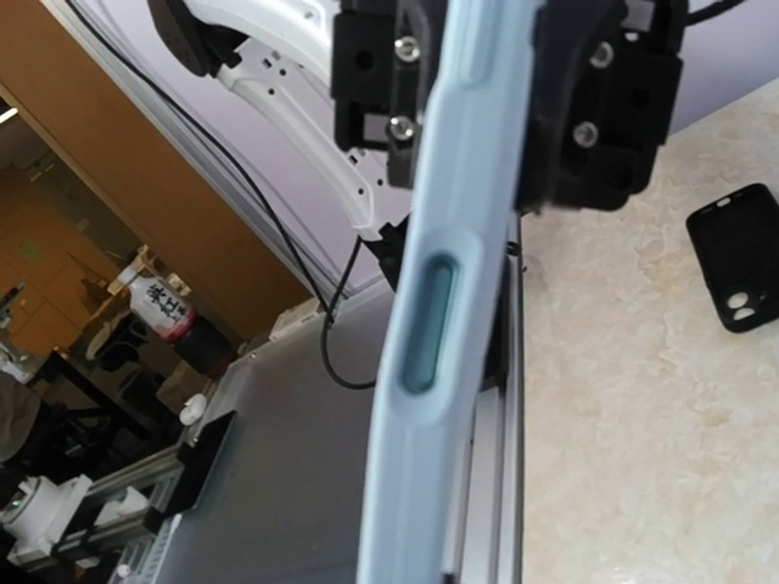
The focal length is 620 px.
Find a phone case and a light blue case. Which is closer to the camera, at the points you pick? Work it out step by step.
Phone case: pixel (734, 231), depth ≈ 45.8 cm
Light blue case: pixel (477, 108), depth ≈ 7.7 cm
Comparison: 7.7 < 45.8
Answer: light blue case
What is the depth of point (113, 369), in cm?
321.0
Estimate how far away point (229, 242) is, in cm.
162.4
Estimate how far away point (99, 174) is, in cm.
153.6
